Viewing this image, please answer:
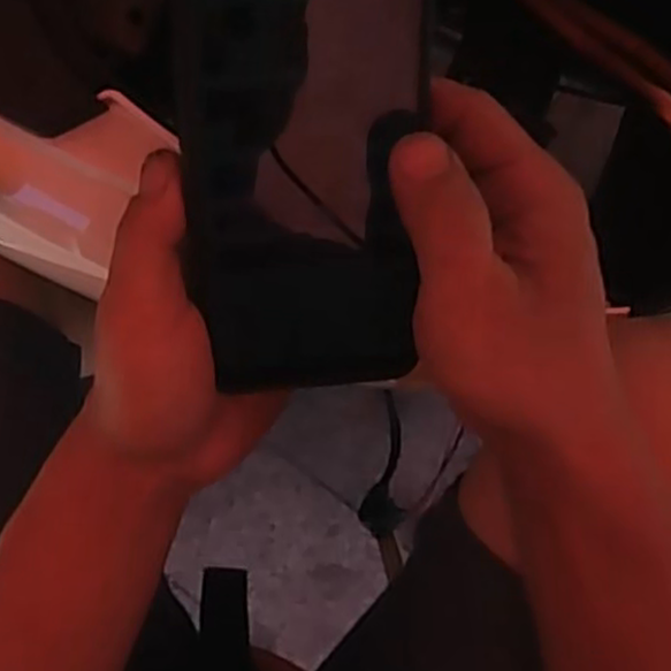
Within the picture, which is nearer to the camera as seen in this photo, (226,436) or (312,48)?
(312,48)

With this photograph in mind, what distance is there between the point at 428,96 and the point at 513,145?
0.099 ft

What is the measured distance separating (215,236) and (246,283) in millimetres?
21

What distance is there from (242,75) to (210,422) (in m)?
0.117

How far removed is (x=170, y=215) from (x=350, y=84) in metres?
0.069

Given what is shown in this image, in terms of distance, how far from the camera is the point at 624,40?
0.495 meters

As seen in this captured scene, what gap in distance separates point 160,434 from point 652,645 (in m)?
0.167

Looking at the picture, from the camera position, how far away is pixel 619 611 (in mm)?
285

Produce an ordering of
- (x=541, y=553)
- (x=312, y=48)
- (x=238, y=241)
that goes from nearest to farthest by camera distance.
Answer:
(x=312, y=48) < (x=238, y=241) < (x=541, y=553)

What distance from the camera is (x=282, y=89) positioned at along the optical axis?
0.248 meters

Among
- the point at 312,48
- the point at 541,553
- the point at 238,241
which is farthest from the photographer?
the point at 541,553

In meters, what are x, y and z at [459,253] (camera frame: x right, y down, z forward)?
(0.035, -0.023, 0.240)

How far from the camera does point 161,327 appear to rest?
26.3cm

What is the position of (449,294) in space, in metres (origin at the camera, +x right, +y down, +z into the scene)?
(0.032, -0.012, 0.243)

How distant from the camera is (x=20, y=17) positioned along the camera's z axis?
0.275 metres

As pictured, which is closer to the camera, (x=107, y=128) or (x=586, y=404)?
(x=586, y=404)

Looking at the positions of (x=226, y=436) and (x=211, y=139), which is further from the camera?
(x=226, y=436)

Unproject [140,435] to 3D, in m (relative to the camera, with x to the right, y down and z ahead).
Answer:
(-0.063, 0.032, 0.270)

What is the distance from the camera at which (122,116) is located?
0.960ft

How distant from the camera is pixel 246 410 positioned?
12.28 inches

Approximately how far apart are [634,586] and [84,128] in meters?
0.237

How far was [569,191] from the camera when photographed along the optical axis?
26.1 cm

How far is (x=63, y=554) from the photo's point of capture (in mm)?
288
